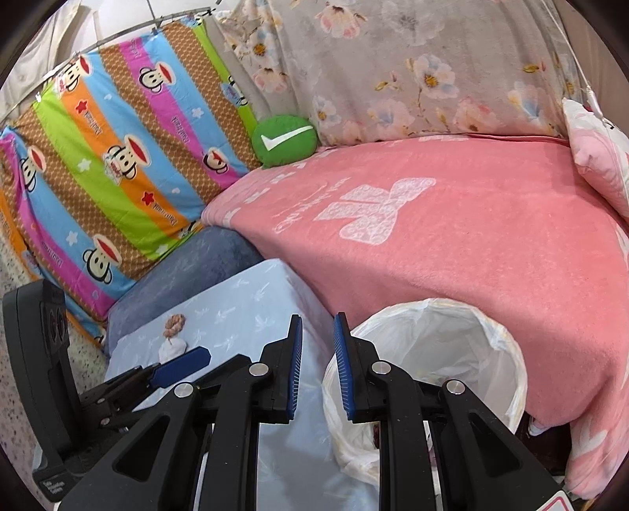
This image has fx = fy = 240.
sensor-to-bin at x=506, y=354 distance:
210mm
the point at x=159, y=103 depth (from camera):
756mm
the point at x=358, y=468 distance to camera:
176mm
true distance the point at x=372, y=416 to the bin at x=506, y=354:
260mm
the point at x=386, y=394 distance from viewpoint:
69mm
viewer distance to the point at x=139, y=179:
813mm
